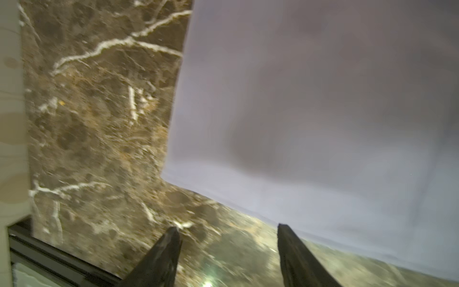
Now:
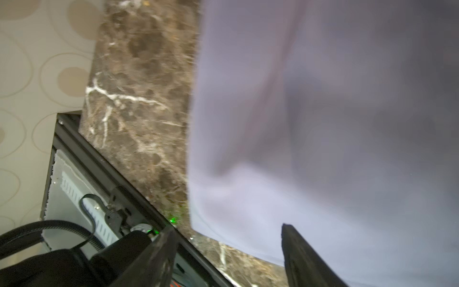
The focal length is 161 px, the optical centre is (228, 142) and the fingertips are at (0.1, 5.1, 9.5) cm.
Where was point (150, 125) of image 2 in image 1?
[98, 205]
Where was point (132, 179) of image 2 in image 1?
[98, 262]
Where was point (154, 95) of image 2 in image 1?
[93, 177]
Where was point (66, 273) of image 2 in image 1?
out of view
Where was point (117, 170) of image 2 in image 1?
[82, 260]
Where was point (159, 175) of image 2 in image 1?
[120, 248]
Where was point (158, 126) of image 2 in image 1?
[105, 203]
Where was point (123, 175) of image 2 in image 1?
[89, 262]
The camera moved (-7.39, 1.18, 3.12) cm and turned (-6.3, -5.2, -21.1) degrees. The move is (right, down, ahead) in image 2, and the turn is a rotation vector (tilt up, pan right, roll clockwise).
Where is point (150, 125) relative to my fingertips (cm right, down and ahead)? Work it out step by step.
Same point in image 1: (98, 205)
Lens distortion: small
Without the rotation = (98, 205) rotated by (6.3, 5.2, 21.1) degrees = (113, 139)
Parallax in x = 113 − 150 = -37 px
Pixels from centre = 113 − 228 = -115 px
Depth = (focal length × move right − pixels from centre × move ahead) ÷ parallax = (161 × (-7.39) − (-115) × 3.12) ÷ (-37) = (-1189.79 − (-358.8)) ÷ (-37) = -830.99 ÷ (-37) = 22.5 cm
Right of the camera = (x − centre x) × depth ÷ focal length = (150 − 228) × 22.5 ÷ 161 = -10.9 cm
Down from the camera = (y − centre y) × depth ÷ focal length = (125 − 142) × 22.5 ÷ 161 = -2.4 cm
From the fingertips = (right, down, depth) − fingertips = (-10.9, -2.4, 22.5) − (0.1, 5.1, 9.5) = (-11.0, -7.5, 13.0) cm
Between the fingers? no
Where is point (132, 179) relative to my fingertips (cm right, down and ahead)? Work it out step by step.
Same point in image 1: (98, 262)
Lens distortion: small
Without the rotation = (98, 262) rotated by (6.3, 5.2, 21.1) degrees = (100, 185)
Parallax in x = 100 − 132 = -32 px
Pixels from centre = 100 − 228 = -128 px
Depth = (focal length × move right − pixels from centre × move ahead) ÷ parallax = (161 × (-7.39) − (-128) × 3.12) ÷ (-32) = (-1189.79 − (-399.36)) ÷ (-32) = -790.43 ÷ (-32) = 24.7 cm
Right of the camera ≈ -14.8 cm
Down from the camera ≈ 5.2 cm
From the fingertips = (right, down, depth) − fingertips = (-14.8, 5.2, 24.7) − (0.1, 5.1, 9.5) = (-14.9, 0.1, 15.2) cm
Between the fingers? no
